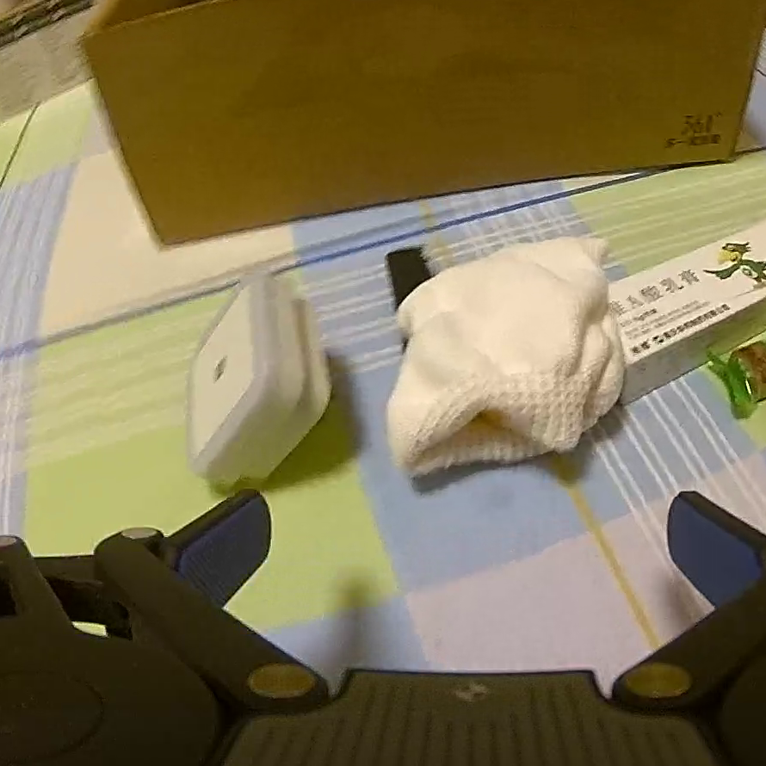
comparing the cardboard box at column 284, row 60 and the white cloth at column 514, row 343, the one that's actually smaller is the white cloth.
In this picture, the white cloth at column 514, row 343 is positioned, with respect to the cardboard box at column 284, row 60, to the right.
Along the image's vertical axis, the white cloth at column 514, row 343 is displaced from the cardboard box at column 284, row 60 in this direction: down.
